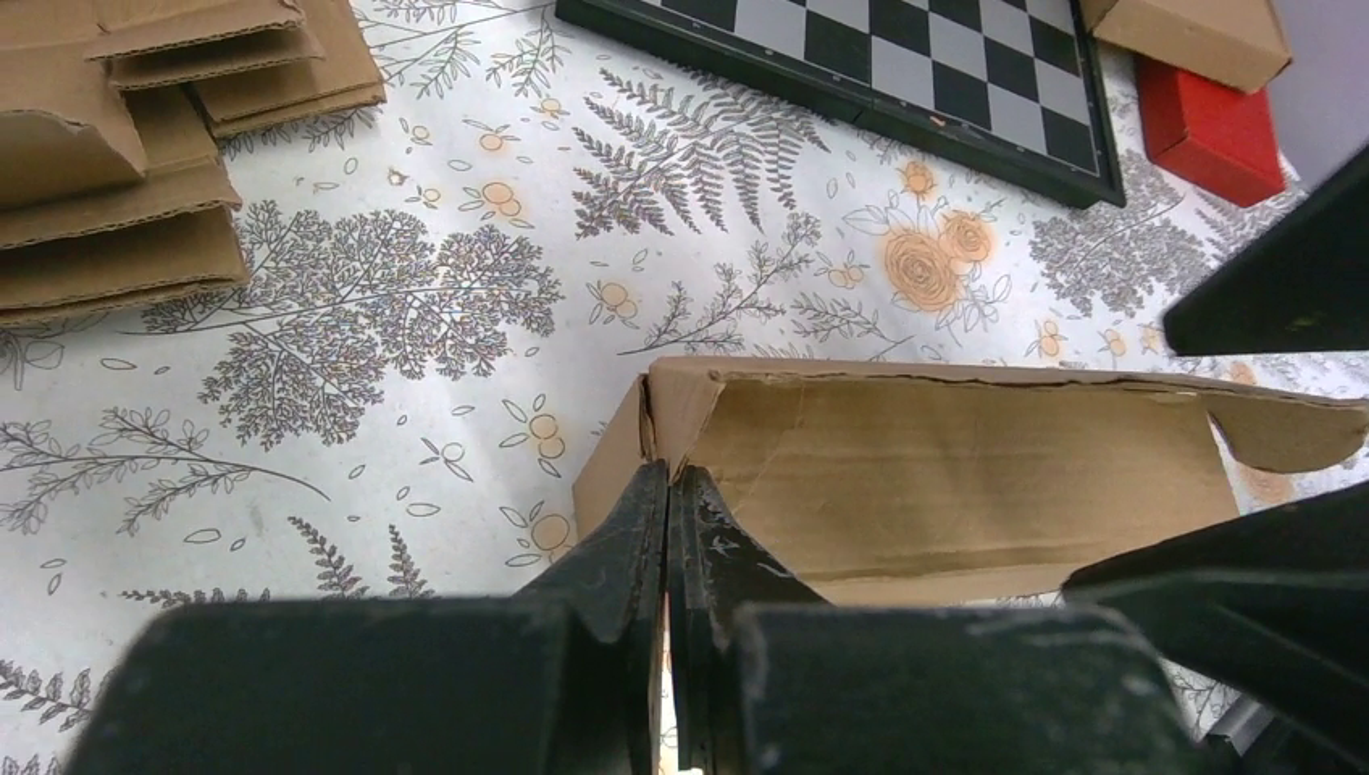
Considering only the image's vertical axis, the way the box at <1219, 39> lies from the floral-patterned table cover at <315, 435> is up.
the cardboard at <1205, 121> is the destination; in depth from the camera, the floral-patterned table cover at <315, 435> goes farther
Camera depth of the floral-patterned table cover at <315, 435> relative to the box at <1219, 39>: closer.
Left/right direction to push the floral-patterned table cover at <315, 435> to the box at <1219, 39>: right.
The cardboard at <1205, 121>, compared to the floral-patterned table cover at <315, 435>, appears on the right side in the image.
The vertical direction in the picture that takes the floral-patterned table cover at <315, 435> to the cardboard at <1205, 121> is up.
